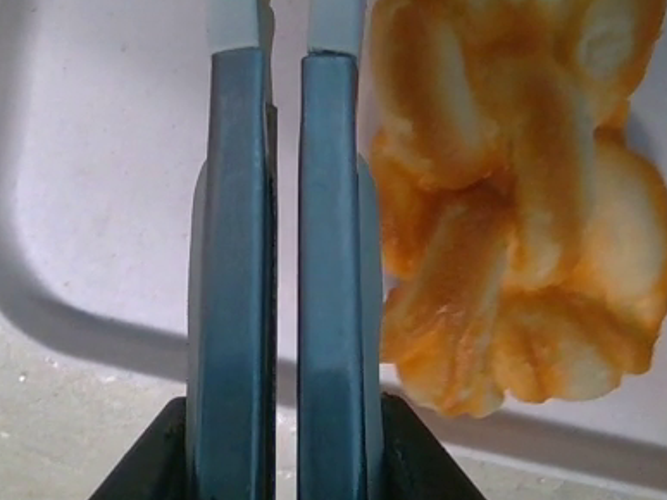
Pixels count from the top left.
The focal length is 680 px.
In the eye-in-hand camera, the up/down gap between the gripper's aim and the braided pastry is 2.8 centimeters up.
Relative to the jaws, the side-to-side position of the braided pastry is 4.6 centimeters to the right.
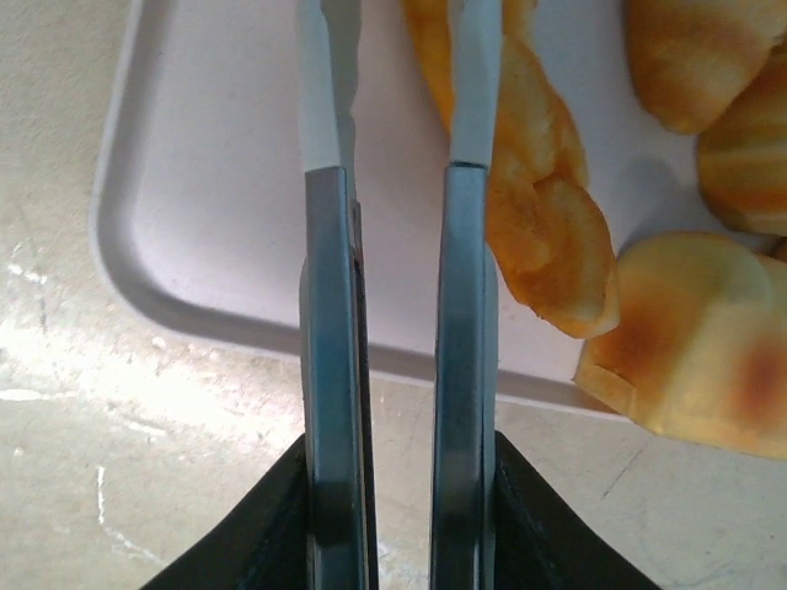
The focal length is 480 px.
In the eye-in-hand camera, the up/down gap between the gripper's aim and the pale flat tray at (209, 184) is 3.2 centimeters up.
Relative to the jaws, the side-to-side position of the pale flat tray at (209, 184) is 6.2 centimeters to the left.
